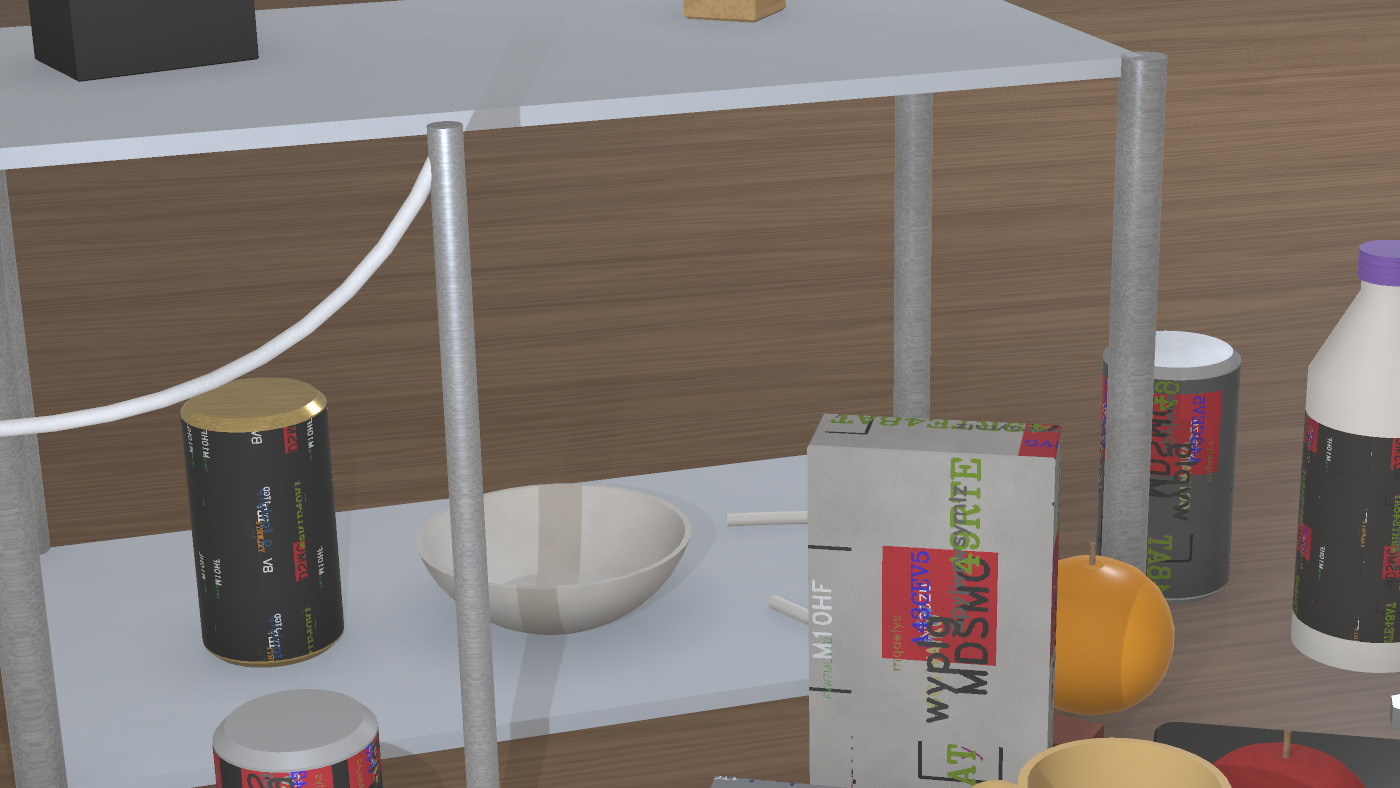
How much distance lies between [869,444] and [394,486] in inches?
19.29

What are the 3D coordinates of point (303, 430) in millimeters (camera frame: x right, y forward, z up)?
(-178, 1066, -16)

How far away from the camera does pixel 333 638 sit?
1.108 metres

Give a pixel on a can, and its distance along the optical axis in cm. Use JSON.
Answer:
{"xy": [1187, 464], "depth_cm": 113.2}

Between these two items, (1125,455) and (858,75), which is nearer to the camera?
(858,75)

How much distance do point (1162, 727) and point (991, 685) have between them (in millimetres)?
131

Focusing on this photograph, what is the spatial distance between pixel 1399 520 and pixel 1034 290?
630mm

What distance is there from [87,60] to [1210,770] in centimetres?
56.4

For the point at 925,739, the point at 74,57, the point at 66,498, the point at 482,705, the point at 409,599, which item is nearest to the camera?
the point at 482,705

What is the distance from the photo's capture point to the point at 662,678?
1.076 m

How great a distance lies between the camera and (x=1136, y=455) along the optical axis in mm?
1072

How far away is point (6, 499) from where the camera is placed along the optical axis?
934mm

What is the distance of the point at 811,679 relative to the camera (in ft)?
3.082

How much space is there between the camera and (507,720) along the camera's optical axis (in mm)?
1039

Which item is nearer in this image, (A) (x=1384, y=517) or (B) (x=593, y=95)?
(B) (x=593, y=95)

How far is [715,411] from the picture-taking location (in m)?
1.443

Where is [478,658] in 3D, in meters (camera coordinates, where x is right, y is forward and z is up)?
(-0.080, 0.855, -0.095)

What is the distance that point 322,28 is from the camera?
1.131 metres
